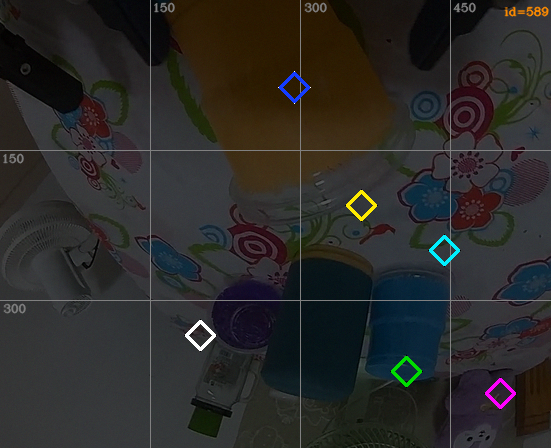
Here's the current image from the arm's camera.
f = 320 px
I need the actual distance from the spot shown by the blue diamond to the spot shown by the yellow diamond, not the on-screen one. 0.128 meters.
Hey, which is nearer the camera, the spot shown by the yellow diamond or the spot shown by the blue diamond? The spot shown by the blue diamond.
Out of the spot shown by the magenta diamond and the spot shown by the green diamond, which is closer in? The spot shown by the green diamond.
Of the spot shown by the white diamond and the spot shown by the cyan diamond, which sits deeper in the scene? The spot shown by the white diamond.
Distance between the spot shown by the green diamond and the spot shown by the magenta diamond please 0.435 meters.
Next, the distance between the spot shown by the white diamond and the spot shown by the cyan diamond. 0.523 meters.
